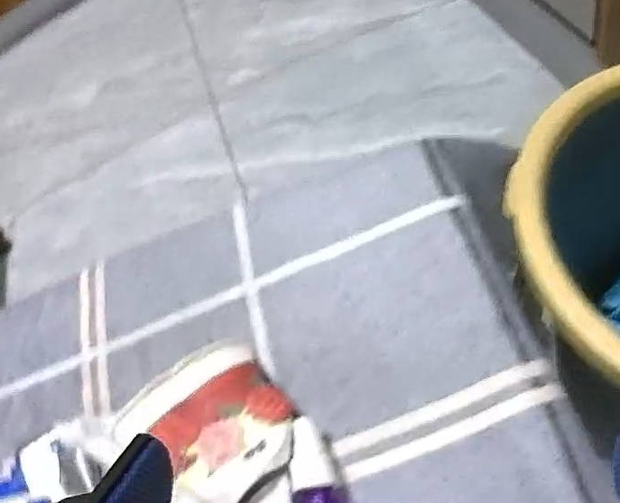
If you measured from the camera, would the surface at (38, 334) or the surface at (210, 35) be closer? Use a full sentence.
When the surface at (38, 334) and the surface at (210, 35) are compared by distance to the camera, the closer is the surface at (38, 334).

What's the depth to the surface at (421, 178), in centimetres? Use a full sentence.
The distance from the camera to the surface at (421, 178) is 34.7 centimeters.

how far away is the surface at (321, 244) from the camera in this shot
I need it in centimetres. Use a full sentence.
From where the picture was taken, the surface at (321, 244) is about 34.5 centimeters away.

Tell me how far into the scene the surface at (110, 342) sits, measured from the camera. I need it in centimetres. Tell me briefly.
The depth of the surface at (110, 342) is 35.9 centimeters.

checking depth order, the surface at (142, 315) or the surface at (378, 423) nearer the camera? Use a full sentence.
Of the surface at (142, 315) and the surface at (378, 423), nearest the camera position is the surface at (378, 423).

